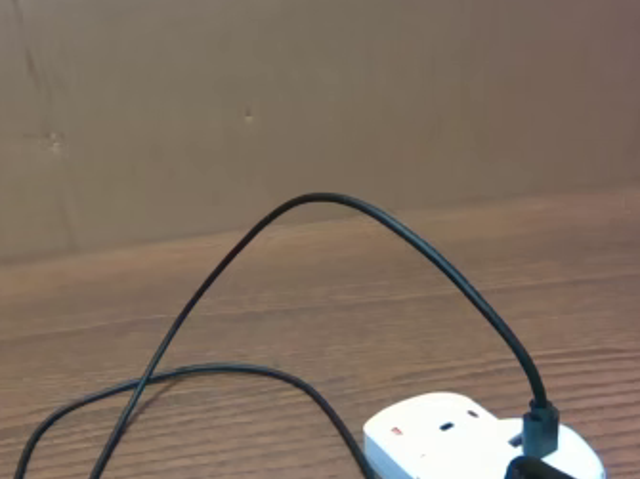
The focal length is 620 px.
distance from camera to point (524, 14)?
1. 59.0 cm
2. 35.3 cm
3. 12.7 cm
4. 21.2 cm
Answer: 1.
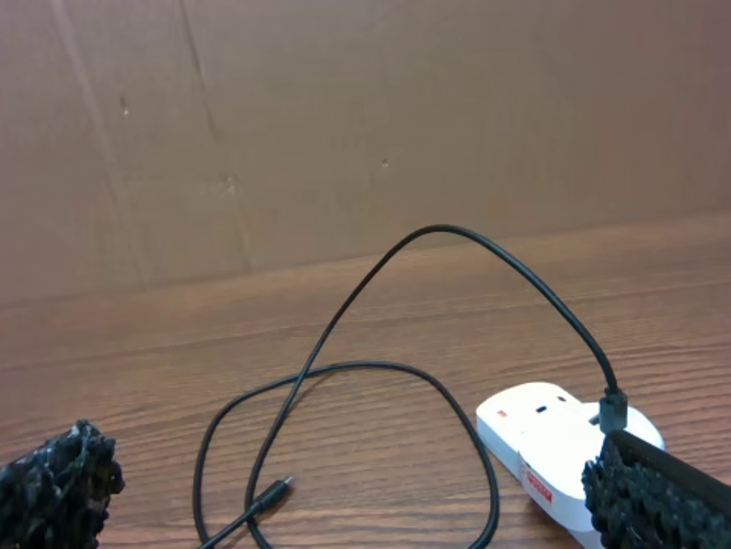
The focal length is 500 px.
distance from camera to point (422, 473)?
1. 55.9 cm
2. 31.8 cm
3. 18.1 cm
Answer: 2.
